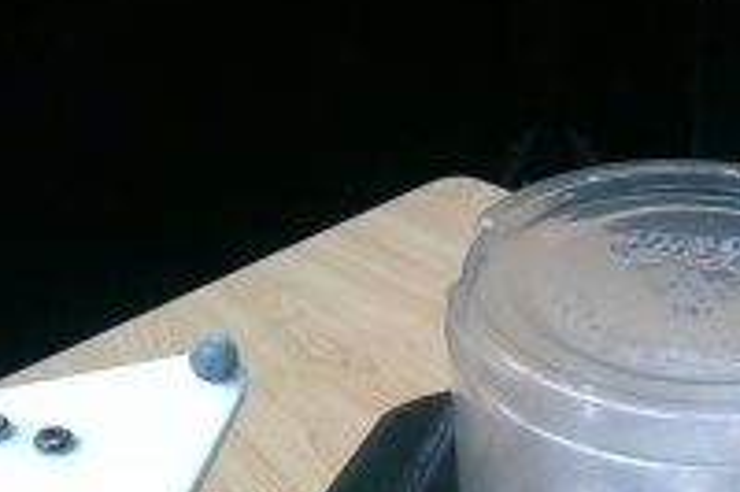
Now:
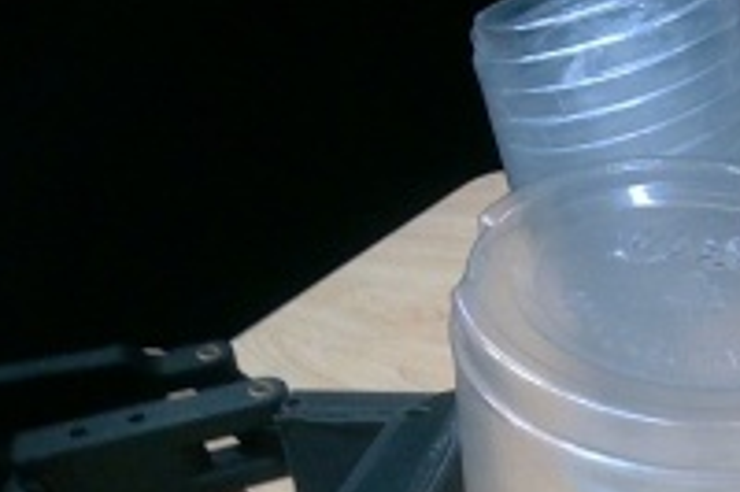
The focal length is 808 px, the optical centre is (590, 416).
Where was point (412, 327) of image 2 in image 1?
[335, 374]
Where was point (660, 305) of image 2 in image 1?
moved
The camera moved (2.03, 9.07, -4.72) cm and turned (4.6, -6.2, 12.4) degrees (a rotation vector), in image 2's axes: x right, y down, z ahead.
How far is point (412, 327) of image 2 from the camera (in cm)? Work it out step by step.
In image 1: (335, 374)
Lens distortion: small
Without the rotation = (335, 374) rotated by (-4.6, 6.2, -12.4) degrees = (431, 484)
Shift in y = 484 - 327 = 157 px
Pixels from centre = 484 - 416 = 68 px
Depth = (focal length · move down - pixels from centre · move ahead) / shift = (808 · 9.07 - 68 · (-4.72)) / 157 = (7328.56 - (-320.96)) / 157 = 7649.52 / 157 = 48.7 cm
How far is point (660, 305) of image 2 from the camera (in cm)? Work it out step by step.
In image 1: it moved, so can't triangulate
Depth by eye ≈ 7.6 cm
